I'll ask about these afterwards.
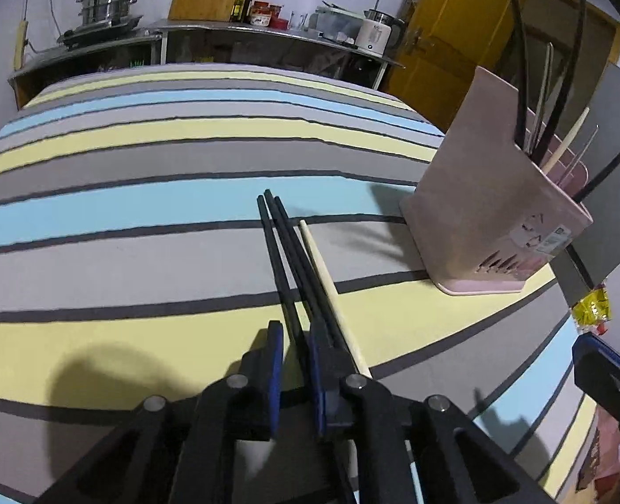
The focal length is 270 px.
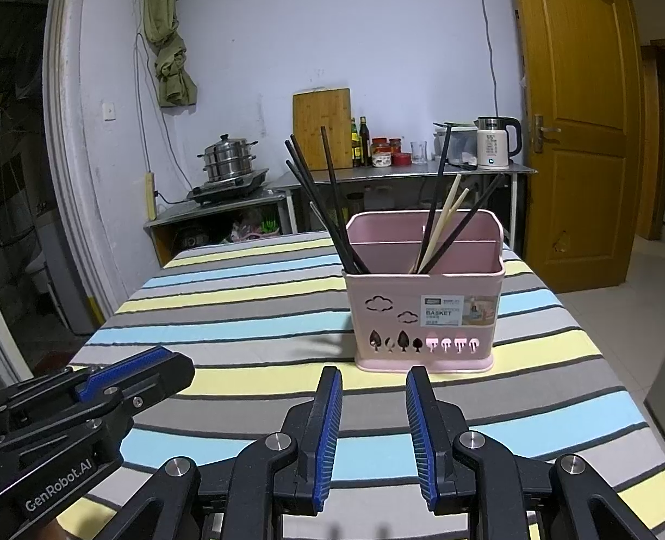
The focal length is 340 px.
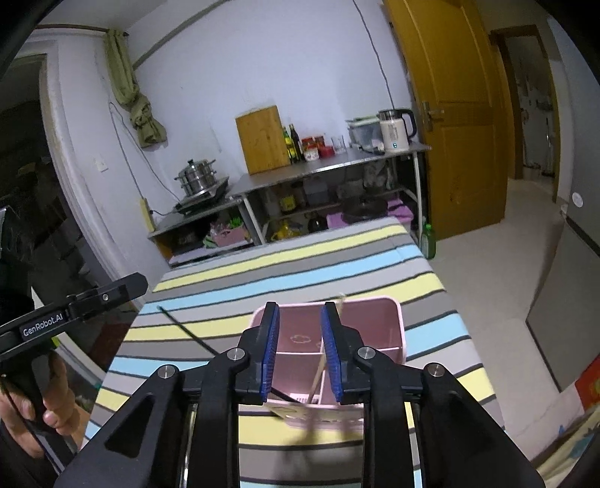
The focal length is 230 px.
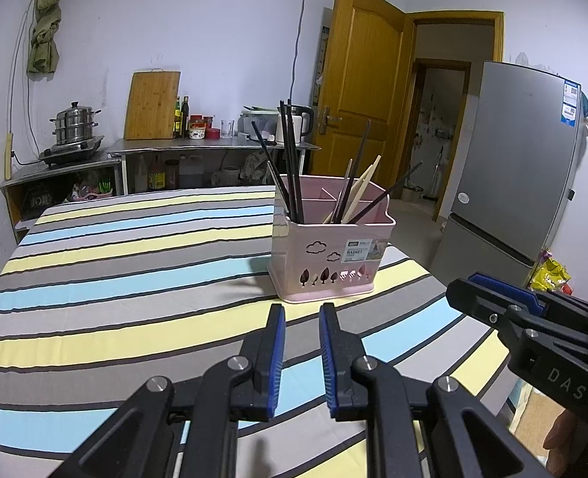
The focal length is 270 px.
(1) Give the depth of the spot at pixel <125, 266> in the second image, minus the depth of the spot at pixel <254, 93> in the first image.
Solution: 996 mm
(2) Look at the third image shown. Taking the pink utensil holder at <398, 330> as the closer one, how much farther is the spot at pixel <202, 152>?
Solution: 1299 mm
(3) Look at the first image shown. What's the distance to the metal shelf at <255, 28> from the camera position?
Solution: 819 mm
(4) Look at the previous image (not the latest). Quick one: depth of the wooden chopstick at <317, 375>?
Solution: 203 mm
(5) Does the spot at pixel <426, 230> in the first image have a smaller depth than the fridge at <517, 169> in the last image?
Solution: Yes
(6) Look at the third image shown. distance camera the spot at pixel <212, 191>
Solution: 1250 mm
